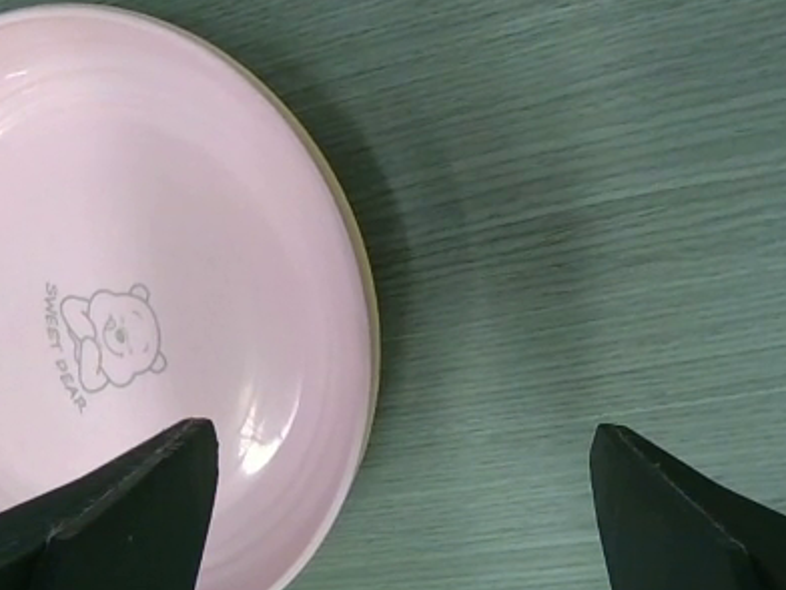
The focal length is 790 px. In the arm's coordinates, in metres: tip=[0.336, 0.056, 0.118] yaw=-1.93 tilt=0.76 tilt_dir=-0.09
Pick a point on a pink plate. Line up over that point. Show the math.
Pink plate: at (93, 243)
Spot straight below the gripper: (485, 353)
Error right in the picture ≈ -0.127 m
Error up in the picture ≈ 0.034 m
Picture right, in the arm's axes = (cos(yaw), sin(yaw)) = (cos(-1.93), sin(-1.93)) = (-0.352, -0.936)
Picture up, in the arm's axes = (-sin(yaw), cos(yaw)) = (0.936, -0.352)
Move = error right × picture right + error up × picture up = -0.127 × (-0.352, -0.936) + 0.034 × (0.936, -0.352) = (0.077, 0.107) m
Goal = tip + move = (0.336, 0.056) + (0.077, 0.107) = (0.413, 0.163) m
Distance to move = √(0.077² + 0.107²) = 0.132 m
Lined up already (within 0.02 m)? 0.132 ≥ 0.02, so no
